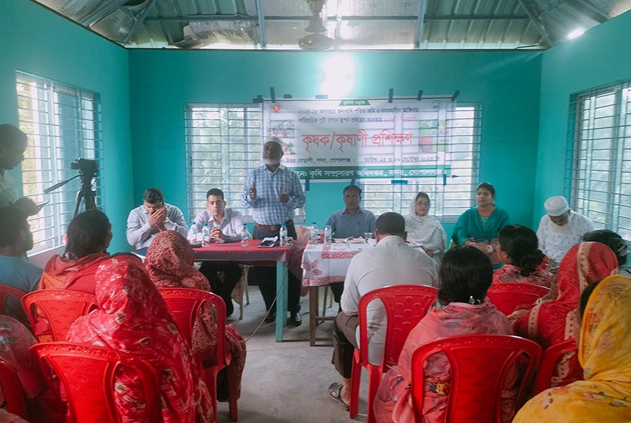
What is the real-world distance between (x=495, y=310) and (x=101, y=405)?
1401 mm

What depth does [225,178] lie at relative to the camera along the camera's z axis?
5.55 metres

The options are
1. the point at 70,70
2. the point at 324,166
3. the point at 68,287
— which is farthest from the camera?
the point at 324,166

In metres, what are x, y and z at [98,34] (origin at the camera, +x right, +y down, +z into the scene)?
(-2.19, -1.79, 4.62)

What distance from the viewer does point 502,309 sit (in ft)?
7.78

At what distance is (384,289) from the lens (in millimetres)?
2216

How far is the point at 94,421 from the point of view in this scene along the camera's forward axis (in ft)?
4.95

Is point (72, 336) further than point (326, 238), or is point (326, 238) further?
point (326, 238)

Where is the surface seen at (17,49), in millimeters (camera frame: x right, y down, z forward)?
(-2205, -1199, 3382)

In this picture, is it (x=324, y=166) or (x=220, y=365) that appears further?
(x=324, y=166)

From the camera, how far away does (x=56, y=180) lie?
13.0 feet

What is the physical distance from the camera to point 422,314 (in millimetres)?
2264

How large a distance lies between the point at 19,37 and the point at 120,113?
176 cm

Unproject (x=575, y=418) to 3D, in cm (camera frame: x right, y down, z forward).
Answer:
(58, 46, 102)

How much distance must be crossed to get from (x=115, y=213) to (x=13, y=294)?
115 inches

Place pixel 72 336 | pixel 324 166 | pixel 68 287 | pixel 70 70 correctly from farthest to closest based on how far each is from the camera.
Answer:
pixel 324 166 → pixel 70 70 → pixel 68 287 → pixel 72 336

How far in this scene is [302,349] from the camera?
3580 millimetres

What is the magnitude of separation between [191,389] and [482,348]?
1.00m

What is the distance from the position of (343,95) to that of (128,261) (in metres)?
4.25

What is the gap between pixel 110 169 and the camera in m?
4.90

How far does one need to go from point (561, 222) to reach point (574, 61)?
1813mm

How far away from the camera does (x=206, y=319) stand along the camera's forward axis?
2220 millimetres

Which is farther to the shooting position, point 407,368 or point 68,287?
point 68,287
